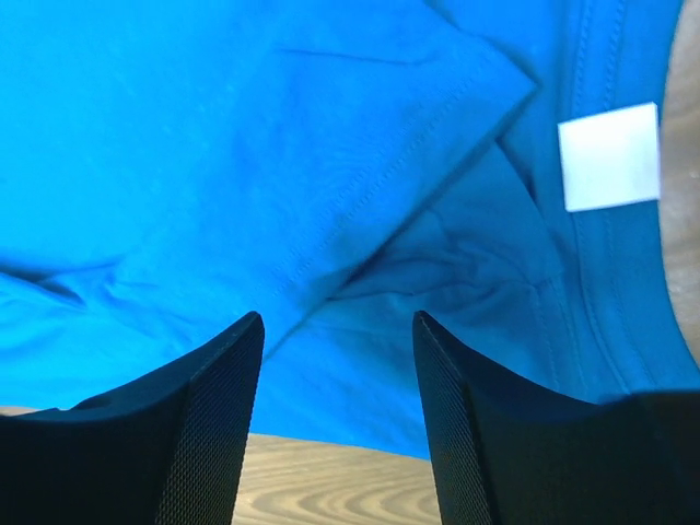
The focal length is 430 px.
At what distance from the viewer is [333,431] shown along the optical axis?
20.0 cm

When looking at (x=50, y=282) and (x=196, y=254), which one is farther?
(x=50, y=282)

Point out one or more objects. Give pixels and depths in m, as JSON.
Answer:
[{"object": "white neck label", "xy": [609, 156], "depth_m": 0.121}]

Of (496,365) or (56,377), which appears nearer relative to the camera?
(496,365)

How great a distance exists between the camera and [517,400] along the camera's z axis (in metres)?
0.073

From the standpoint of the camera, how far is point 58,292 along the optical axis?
9.65 inches

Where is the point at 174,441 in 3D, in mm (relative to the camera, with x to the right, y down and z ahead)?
(-32, 32, 77)

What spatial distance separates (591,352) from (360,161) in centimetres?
10.2

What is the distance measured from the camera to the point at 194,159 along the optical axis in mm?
180

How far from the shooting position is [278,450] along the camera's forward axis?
0.732ft

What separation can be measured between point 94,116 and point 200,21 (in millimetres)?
74

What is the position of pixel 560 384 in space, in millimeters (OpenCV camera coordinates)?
(73, 42, 151)

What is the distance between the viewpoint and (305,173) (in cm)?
16.3

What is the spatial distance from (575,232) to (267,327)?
131 millimetres

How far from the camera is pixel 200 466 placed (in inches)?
3.52

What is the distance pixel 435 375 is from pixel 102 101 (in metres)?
0.183

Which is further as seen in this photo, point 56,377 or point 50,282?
point 56,377

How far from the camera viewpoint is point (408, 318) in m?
0.166
